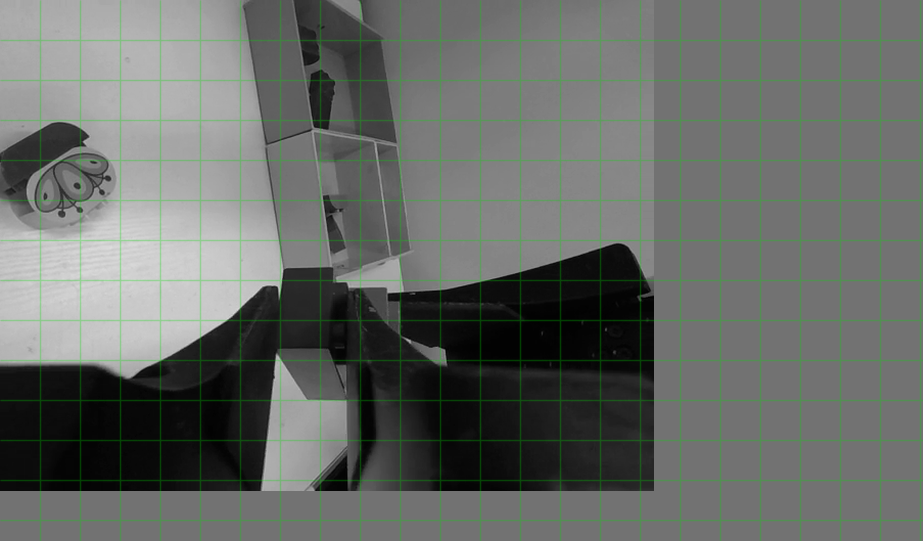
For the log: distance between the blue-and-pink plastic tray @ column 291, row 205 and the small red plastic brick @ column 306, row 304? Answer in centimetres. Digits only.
32.9

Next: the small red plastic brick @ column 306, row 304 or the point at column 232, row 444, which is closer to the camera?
point at column 232, row 444

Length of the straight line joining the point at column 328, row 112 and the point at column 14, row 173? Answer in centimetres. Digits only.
38.7

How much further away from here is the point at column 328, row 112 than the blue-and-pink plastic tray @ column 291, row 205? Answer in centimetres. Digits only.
8.4

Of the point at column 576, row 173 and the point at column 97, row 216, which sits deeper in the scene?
point at column 576, row 173

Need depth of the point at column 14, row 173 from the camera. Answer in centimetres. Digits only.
23.9

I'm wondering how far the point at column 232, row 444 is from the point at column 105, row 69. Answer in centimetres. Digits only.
34.7

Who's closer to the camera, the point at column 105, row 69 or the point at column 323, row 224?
point at column 105, row 69

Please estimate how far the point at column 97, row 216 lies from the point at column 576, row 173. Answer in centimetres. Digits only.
65.5

